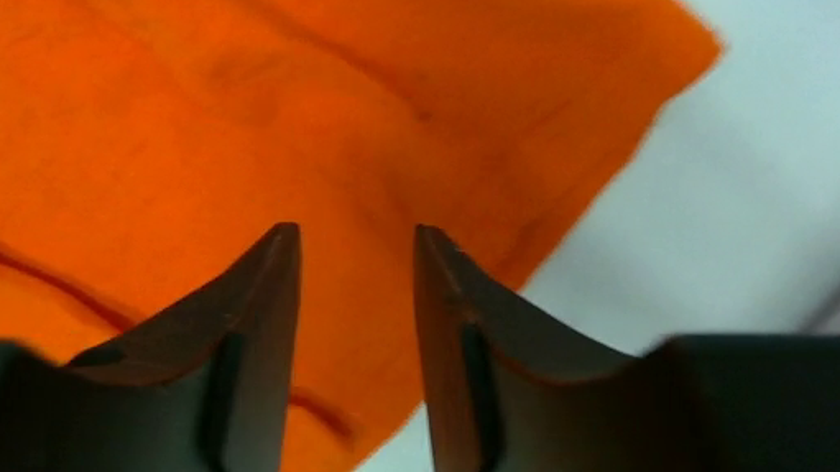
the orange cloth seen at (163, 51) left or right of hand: Left
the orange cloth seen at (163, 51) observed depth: 18 centimetres
